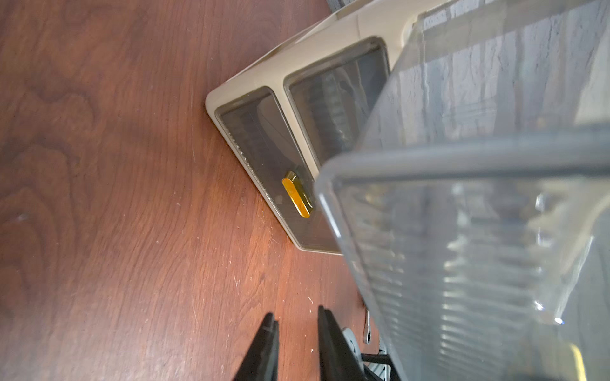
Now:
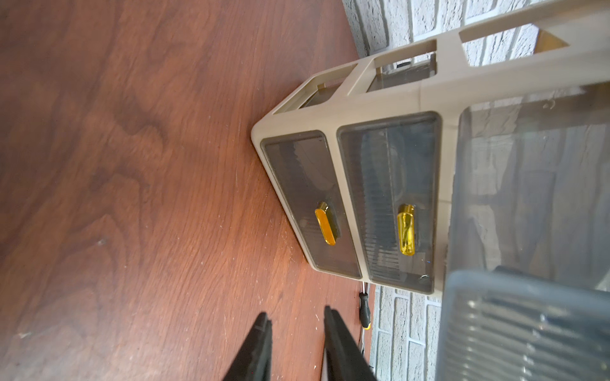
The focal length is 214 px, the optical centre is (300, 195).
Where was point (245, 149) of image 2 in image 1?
[202, 122]
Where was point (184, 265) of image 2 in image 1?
[134, 243]
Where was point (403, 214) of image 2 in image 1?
hidden
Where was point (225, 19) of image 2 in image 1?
out of view
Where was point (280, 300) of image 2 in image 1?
[262, 282]
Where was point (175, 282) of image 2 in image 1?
[124, 261]
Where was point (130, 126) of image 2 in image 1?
[46, 93]
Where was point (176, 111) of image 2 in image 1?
[107, 79]
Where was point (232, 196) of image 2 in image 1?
[190, 172]
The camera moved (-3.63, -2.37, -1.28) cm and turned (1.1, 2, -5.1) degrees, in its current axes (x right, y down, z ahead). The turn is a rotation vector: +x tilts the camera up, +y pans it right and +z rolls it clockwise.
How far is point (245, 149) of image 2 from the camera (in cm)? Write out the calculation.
Match in image 1: (202, 122)
Lens distortion: small
Corrected for the turn = (202, 122) rotated by (-1.1, -2, 5.1) degrees = (200, 117)
Parallax in x = 200 - 245 = -45 px
Pixels from centre = 200 - 300 = -100 px
Depth = (focal length * move right - pixels from centre * move ahead) / parallax = (214 * (-3.63) - (-100) * (-1.28)) / (-45) = (-776.82 - 128) / (-45) = -904.82 / (-45) = 20.1 cm
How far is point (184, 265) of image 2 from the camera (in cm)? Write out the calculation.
Match in image 1: (134, 243)
Lens distortion: small
Corrected for the turn = (134, 243) rotated by (-1.1, -2, 5.1) degrees = (117, 233)
Parallax in x = 117 - 184 = -67 px
Pixels from centre = 117 - 300 = -183 px
Depth = (focal length * move right - pixels from centre * move ahead) / parallax = (214 * (-3.63) - (-183) * (-1.28)) / (-67) = (-776.82 - 234.24) / (-67) = -1011.06 / (-67) = 15.1 cm
